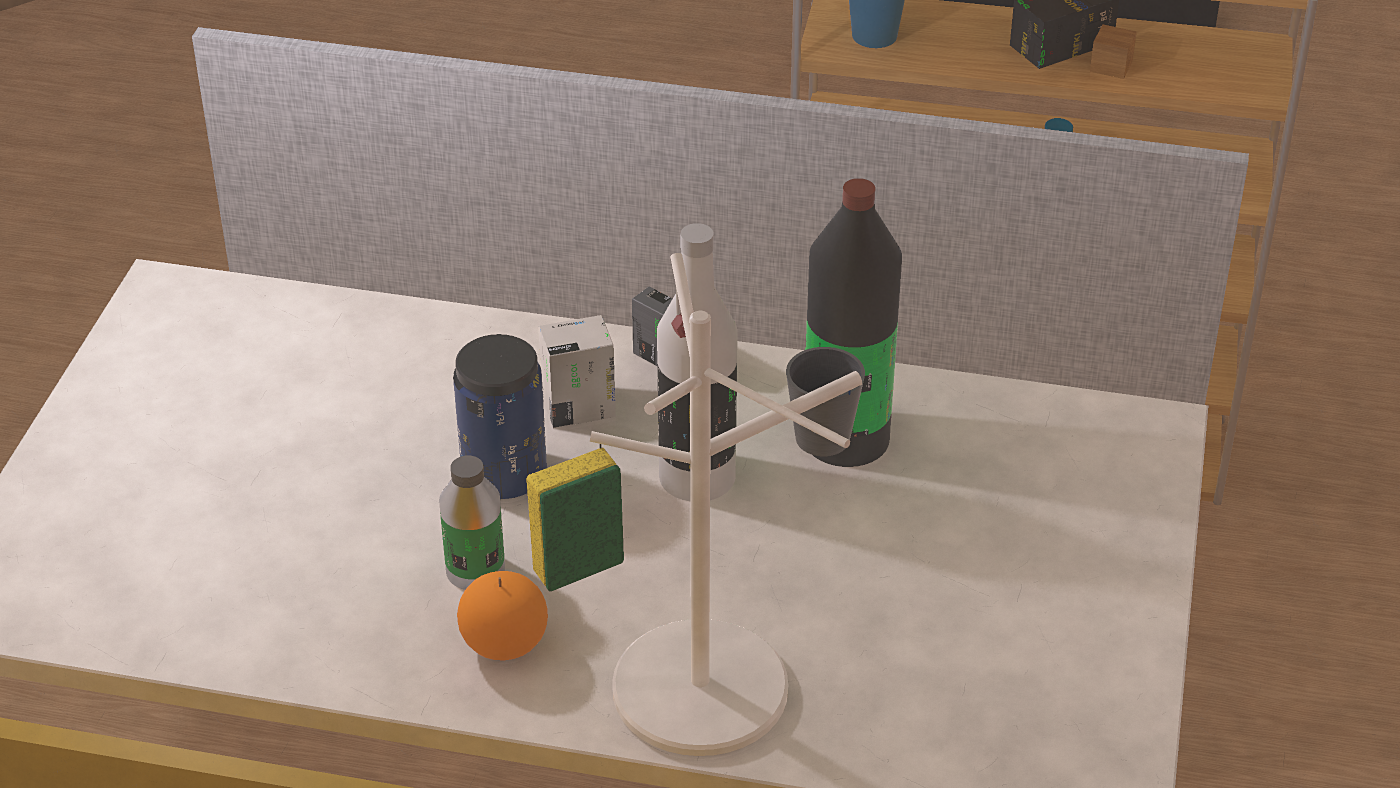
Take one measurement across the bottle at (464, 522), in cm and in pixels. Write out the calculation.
True size: about 5.6 cm
Endpoints: (441, 524), (501, 519)
Size in pixels = sqrt((501 - 441)^2 + (524 - 519)^2) = 60 px
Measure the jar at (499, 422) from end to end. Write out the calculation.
True size: about 16.3 cm
Endpoints: (495, 334), (504, 498)
Size in pixels = sqrt((504 - 495)^2 + (498 - 334)^2) = 164 px
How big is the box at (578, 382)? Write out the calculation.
True size: about 10.6 cm
Endpoints: (574, 320), (582, 422)
Size in pixels = sqrt((582 - 574)^2 + (422 - 320)^2) = 102 px
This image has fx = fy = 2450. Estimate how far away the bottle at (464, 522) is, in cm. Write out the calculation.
Depth = focal length * true size / size in pixels = 2450 * 5.6 / 60 = 228.7 cm
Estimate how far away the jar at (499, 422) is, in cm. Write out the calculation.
Depth = focal length * true size / size in pixels = 2450 * 16.3 / 164 = 243.5 cm
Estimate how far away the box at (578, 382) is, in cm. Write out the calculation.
Depth = focal length * true size / size in pixels = 2450 * 10.6 / 102 = 254.6 cm
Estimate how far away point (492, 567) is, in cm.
229.5
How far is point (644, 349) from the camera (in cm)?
255.1
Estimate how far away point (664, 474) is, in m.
2.40
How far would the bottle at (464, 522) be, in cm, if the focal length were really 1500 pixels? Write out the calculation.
Depth = focal length * true size / size in pixels = 1500 * 5.6 / 60 = 140.0 cm
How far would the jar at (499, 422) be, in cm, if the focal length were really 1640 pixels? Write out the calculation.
Depth = focal length * true size / size in pixels = 1640 * 16.3 / 164 = 163.0 cm
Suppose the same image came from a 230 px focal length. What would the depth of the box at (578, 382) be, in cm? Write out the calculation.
Depth = focal length * true size / size in pixels = 230 * 10.6 / 102 = 23.9 cm
